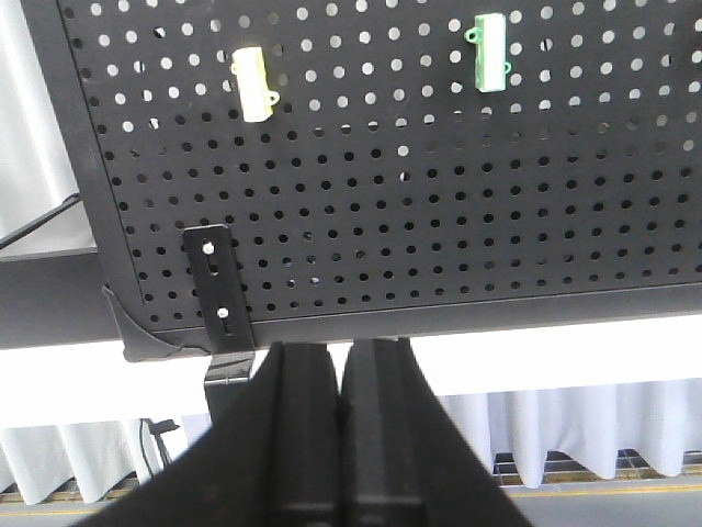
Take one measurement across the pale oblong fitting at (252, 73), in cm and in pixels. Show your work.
Physical size ≈ 3.9 cm
Endpoints: (246, 48), (264, 120)
Apparent size = √((264 - 246)² + (120 - 48)²) = 74 px
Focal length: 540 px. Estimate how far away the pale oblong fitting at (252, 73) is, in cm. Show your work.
Distance from the camera = focal length · physical size / apparent size = 540 · 3.9 / 74 = 28.5 cm
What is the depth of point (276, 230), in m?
0.34
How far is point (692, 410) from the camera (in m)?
1.20
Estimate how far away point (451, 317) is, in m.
0.36
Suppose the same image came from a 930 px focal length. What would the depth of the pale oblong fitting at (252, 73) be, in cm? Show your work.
Distance from the camera = focal length · physical size / apparent size = 930 · 3.9 / 74 = 49.0 cm
